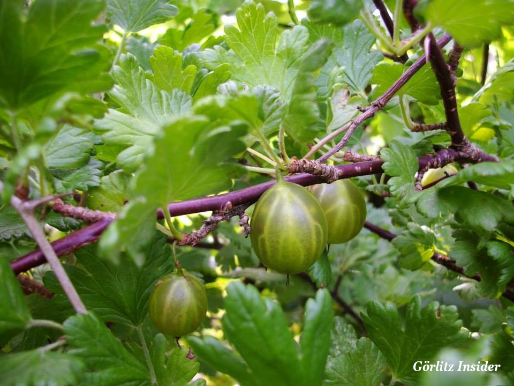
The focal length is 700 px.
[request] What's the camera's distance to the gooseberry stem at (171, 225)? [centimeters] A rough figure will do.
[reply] 17 cm.
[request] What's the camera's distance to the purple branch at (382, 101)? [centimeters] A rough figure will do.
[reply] 19 cm.
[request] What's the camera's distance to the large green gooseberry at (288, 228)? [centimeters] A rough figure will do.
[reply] 16 cm.
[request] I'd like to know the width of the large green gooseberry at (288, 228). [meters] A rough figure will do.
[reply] 0.02 m.
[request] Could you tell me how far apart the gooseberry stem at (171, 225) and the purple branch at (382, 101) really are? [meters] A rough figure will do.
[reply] 0.07 m.
